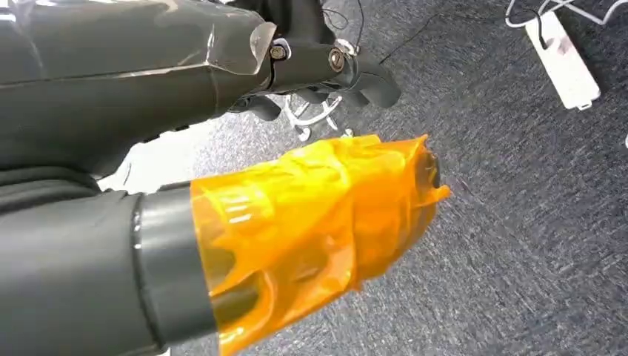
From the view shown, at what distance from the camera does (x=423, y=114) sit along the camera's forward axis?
822 mm

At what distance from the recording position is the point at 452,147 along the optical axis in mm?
740

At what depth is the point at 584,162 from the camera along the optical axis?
1.818 feet

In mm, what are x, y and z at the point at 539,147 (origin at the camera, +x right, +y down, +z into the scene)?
(427, -62, 611)

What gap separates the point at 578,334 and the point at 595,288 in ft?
0.26

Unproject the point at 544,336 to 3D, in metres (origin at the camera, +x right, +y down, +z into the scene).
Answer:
(0.377, 0.262, 0.525)

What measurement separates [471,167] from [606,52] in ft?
1.00

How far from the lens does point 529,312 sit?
0.55 m

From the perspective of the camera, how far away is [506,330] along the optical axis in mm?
564

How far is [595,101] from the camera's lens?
56.8 cm

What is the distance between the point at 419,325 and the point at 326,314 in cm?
27.3

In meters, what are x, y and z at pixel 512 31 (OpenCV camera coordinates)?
(0.435, -0.335, 0.709)

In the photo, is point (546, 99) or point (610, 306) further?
point (546, 99)

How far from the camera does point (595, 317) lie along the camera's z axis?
0.49 m

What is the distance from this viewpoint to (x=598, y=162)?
1.779ft

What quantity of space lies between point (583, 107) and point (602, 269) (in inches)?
11.40

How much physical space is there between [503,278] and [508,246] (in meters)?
0.06

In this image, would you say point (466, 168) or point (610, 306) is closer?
point (610, 306)

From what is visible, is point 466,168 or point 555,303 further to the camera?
point 466,168

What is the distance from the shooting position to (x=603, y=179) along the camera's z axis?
530mm

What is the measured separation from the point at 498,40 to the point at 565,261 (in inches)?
19.69
